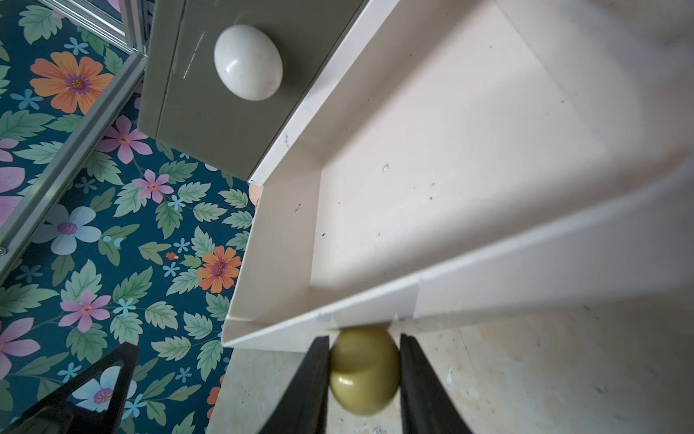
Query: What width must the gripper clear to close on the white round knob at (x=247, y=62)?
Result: 2.8 centimetres
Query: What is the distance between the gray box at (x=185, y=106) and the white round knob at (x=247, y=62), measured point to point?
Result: 6.8 centimetres
